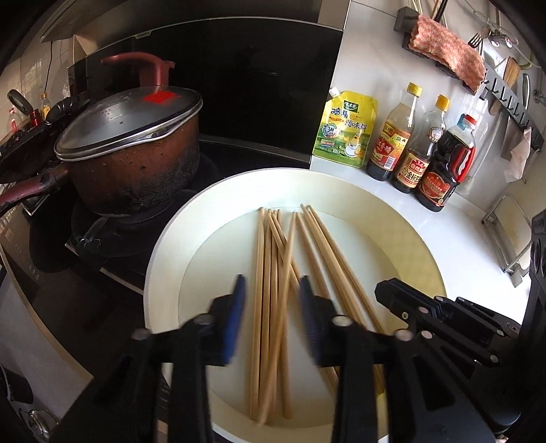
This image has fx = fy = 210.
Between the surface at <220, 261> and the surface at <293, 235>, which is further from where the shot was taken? the surface at <293, 235>
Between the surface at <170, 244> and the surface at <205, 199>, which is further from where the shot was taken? the surface at <205, 199>
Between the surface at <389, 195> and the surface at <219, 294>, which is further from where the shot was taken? the surface at <389, 195>
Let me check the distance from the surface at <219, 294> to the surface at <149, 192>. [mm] 126 mm
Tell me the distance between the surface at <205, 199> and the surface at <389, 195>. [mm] 391 mm
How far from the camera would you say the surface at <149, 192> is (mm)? 185 mm
